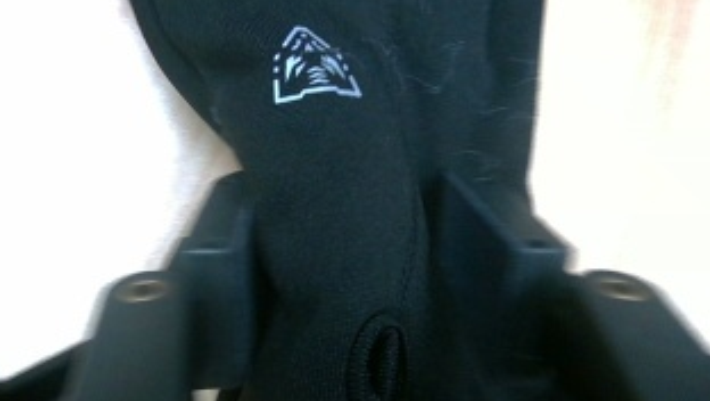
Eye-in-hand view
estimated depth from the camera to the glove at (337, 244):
8.9 centimetres
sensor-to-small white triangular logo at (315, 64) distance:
9.8 centimetres
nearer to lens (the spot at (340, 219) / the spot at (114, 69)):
the spot at (340, 219)
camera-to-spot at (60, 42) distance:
11.1 centimetres
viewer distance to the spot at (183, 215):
10.6 centimetres
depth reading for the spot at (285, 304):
8.8 centimetres
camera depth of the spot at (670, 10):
15.9 centimetres
